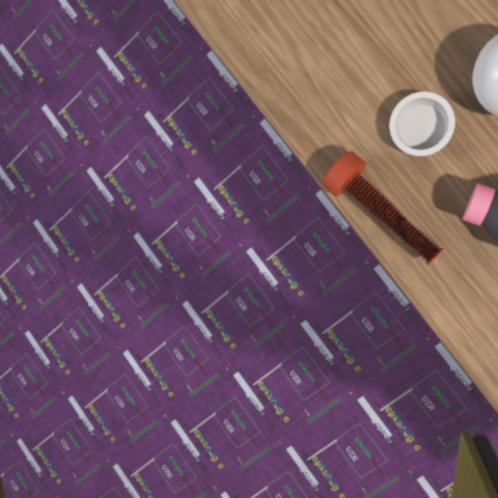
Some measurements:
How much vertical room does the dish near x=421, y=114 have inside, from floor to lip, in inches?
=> Approximately 0.6 inches
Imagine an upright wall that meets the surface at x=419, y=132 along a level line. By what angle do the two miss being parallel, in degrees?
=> Approximately 90 degrees
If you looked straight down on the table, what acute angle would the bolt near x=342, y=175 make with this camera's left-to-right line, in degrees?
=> Approximately 42 degrees
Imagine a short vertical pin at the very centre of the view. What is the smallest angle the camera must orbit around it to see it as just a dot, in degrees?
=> Approximately 19 degrees
